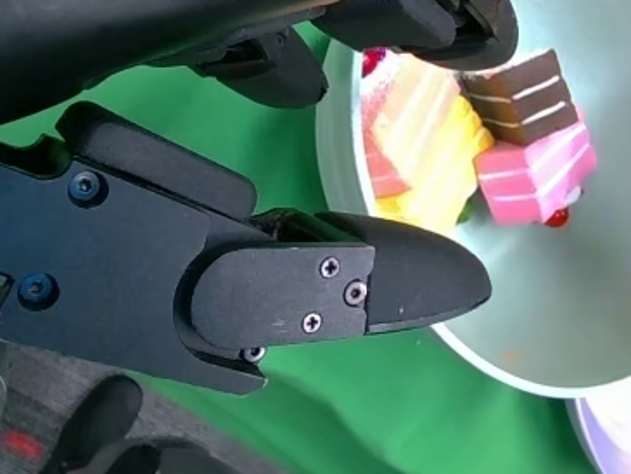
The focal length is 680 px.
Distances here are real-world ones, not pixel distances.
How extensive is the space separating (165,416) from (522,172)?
2.548ft

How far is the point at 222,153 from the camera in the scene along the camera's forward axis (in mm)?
289

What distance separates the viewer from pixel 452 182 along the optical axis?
28.8 centimetres

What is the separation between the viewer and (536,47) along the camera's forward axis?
31.0cm

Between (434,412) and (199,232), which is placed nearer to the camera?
(199,232)

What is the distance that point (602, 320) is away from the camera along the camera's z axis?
0.278m

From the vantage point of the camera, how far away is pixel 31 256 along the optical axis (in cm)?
9.7

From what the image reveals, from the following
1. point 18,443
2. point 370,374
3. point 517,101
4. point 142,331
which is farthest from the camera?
point 18,443

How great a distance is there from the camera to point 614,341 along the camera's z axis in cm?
26.6

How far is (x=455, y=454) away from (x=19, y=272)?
276mm

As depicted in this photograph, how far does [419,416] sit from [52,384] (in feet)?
2.296

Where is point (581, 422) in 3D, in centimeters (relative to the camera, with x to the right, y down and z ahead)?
(13.2, 9.2, 33.3)

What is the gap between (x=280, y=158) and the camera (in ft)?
0.978

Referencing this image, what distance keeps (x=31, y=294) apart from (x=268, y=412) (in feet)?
0.747

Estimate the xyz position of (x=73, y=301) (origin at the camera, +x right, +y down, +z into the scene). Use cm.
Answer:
(-3.4, 0.9, 10.1)

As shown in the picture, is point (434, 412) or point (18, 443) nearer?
point (434, 412)

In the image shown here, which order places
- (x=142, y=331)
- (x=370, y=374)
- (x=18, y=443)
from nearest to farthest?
1. (x=142, y=331)
2. (x=370, y=374)
3. (x=18, y=443)

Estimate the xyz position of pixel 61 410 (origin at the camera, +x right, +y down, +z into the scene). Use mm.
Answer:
(-317, 217, 910)

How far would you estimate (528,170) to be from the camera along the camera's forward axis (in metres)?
0.274

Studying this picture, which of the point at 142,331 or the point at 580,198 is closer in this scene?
the point at 142,331

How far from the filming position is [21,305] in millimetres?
98

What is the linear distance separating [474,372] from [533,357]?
8.0cm

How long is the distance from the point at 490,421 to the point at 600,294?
9.0cm
